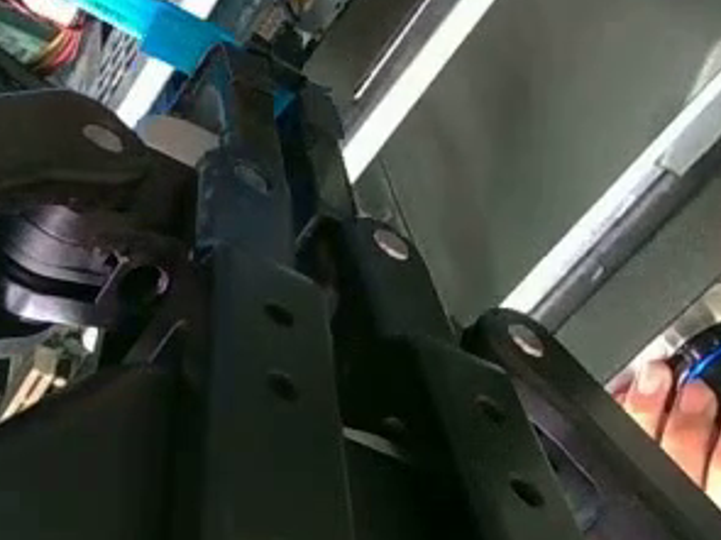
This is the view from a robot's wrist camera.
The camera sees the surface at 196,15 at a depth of 0.159 meters.
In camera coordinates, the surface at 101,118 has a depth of 0.111 meters.
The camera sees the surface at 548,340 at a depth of 0.128 meters.
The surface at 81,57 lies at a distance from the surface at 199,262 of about 0.159 meters.
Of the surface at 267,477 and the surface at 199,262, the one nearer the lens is the surface at 267,477.
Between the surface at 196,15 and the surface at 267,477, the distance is 0.105 meters.
